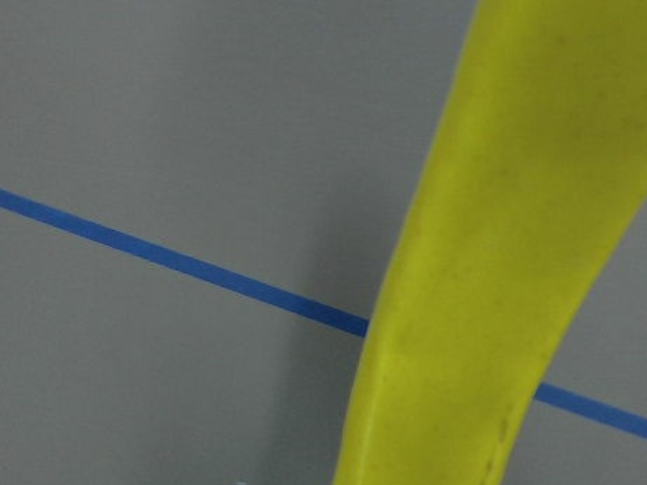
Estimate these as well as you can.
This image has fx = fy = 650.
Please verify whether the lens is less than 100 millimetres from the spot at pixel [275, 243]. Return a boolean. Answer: False
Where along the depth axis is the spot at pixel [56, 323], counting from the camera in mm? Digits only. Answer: 367
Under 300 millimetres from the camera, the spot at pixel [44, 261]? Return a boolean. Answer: False
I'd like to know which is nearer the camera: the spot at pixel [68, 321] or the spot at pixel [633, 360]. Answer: spot at pixel [633, 360]
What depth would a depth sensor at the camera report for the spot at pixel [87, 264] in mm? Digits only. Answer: 358
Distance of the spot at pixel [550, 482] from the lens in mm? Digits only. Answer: 327
